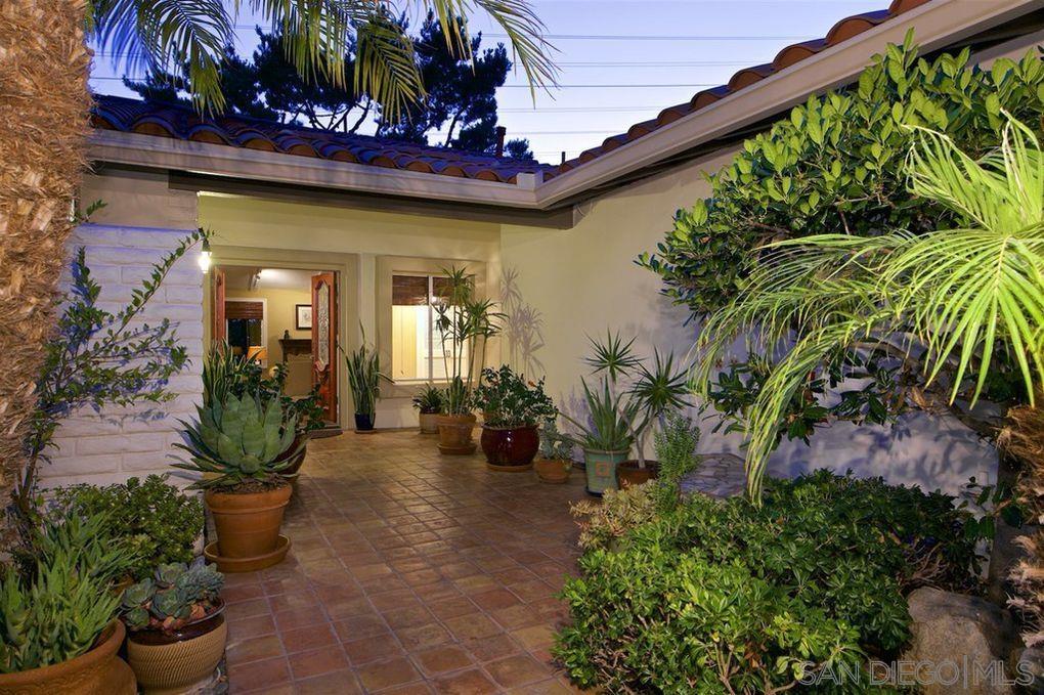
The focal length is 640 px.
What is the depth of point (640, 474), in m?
5.457
